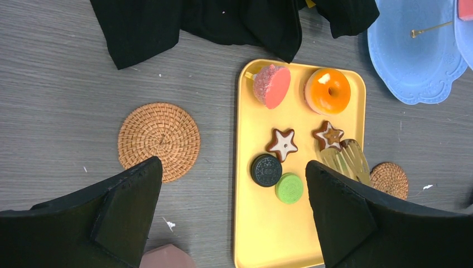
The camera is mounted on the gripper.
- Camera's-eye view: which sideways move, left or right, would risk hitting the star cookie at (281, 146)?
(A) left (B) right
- B
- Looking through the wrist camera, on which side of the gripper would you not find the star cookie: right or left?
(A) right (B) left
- B
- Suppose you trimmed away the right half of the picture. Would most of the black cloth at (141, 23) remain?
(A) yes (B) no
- A
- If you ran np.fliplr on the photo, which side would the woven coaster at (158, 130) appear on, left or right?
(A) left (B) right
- B
